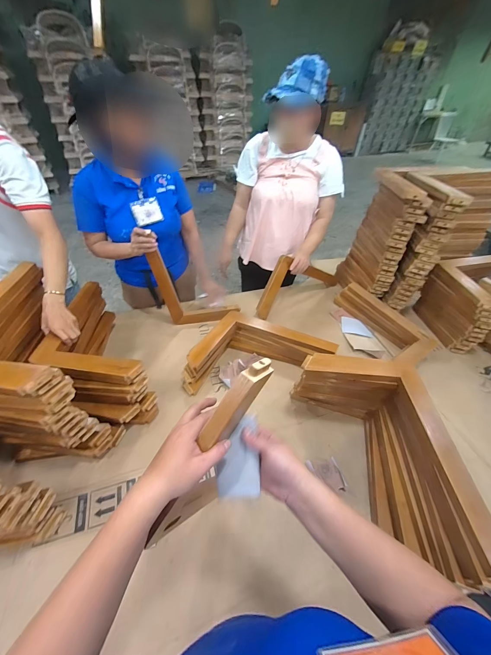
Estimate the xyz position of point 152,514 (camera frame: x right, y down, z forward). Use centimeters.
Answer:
(-11.4, 22.9, 32.3)

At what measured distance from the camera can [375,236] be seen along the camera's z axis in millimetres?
1161

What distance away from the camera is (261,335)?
1.067 m

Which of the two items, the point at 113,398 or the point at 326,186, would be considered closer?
the point at 113,398

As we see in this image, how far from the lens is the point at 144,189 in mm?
960

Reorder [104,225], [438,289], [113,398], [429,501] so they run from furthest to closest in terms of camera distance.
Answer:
1. [438,289]
2. [104,225]
3. [113,398]
4. [429,501]

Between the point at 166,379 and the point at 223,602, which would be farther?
the point at 166,379

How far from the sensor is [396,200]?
1001 millimetres

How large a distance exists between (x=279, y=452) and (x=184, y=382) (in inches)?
25.94

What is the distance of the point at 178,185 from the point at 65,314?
636 mm

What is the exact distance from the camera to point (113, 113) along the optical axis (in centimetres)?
79.8

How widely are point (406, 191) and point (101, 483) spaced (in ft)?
4.540

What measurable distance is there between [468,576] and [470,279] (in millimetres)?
960

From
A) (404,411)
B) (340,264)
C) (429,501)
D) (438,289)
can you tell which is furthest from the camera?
(340,264)

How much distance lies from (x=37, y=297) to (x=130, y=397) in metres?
0.461

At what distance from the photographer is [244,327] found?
1059 mm

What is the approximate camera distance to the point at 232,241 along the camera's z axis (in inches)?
55.31

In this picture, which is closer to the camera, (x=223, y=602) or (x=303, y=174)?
(x=223, y=602)

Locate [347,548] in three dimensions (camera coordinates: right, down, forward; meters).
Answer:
(0.131, 0.284, 0.339)

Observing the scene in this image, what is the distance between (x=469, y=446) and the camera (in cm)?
82.7

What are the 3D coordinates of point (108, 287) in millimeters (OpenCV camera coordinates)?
(-1300, -380, 2503)

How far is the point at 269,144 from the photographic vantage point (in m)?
1.174

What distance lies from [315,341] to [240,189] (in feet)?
2.729
